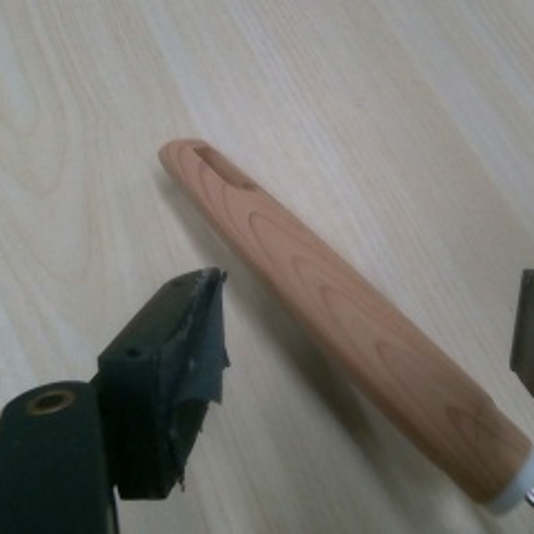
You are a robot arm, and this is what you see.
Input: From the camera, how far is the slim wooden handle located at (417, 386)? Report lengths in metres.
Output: About 0.101 metres.
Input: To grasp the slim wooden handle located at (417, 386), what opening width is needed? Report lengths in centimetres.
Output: About 1.8 centimetres.
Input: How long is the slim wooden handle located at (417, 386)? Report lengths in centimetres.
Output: About 11.9 centimetres.
